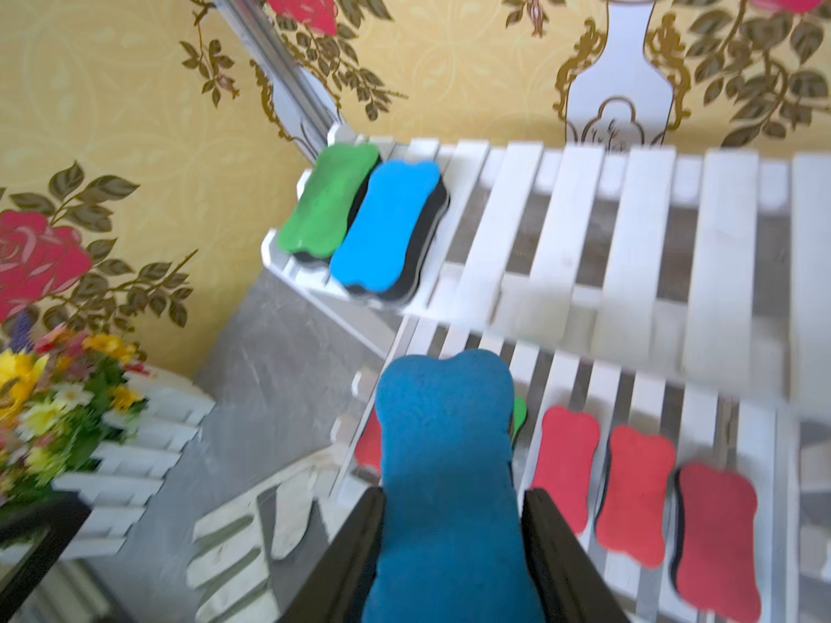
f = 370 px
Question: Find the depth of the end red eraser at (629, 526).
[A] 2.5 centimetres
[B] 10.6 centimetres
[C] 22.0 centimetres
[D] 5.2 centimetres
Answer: C

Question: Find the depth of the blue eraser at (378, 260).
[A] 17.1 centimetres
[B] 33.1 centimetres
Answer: A

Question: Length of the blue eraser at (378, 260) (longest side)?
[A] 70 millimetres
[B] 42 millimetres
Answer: A

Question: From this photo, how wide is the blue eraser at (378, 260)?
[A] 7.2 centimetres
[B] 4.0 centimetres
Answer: B

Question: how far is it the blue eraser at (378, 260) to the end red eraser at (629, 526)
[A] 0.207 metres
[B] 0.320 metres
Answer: A

